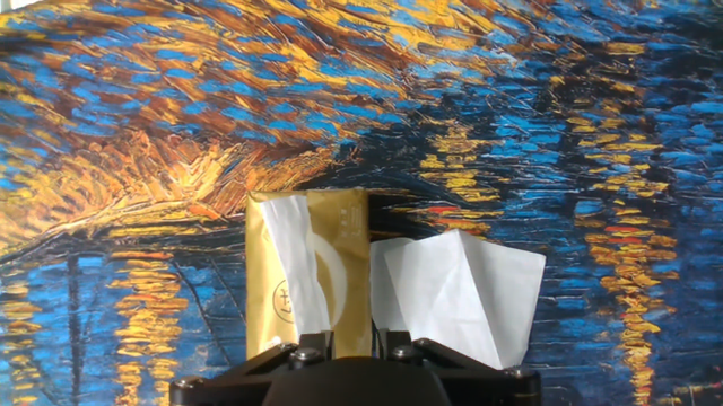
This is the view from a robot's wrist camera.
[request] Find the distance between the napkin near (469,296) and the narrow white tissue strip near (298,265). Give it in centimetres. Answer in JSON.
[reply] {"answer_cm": 14.3}
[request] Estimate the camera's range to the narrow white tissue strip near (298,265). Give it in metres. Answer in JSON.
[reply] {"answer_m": 0.303}
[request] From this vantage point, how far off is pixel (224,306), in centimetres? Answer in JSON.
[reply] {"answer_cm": 40.6}
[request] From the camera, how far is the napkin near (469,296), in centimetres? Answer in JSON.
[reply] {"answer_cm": 37.9}
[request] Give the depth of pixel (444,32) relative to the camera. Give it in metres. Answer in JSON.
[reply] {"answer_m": 0.424}
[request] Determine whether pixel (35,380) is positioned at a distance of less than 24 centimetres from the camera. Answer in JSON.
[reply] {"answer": false}
